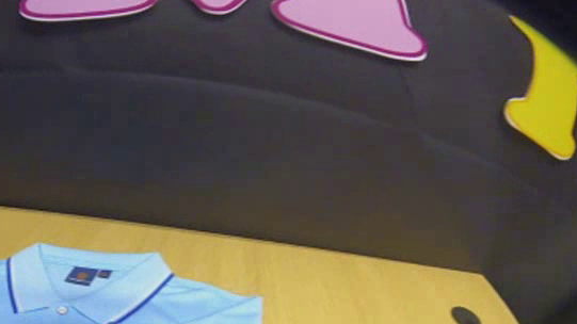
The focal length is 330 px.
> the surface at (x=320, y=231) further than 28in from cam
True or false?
False
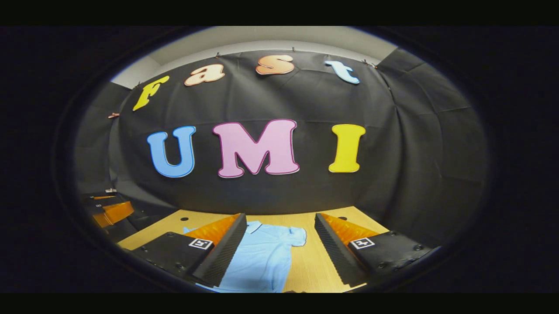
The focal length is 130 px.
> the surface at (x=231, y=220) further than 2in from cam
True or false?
True
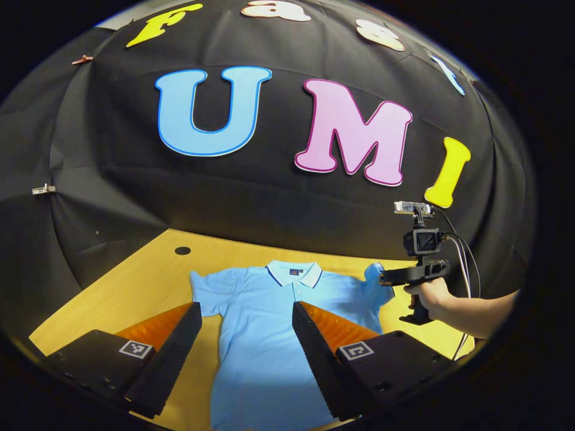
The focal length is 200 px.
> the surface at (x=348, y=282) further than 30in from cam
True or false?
False
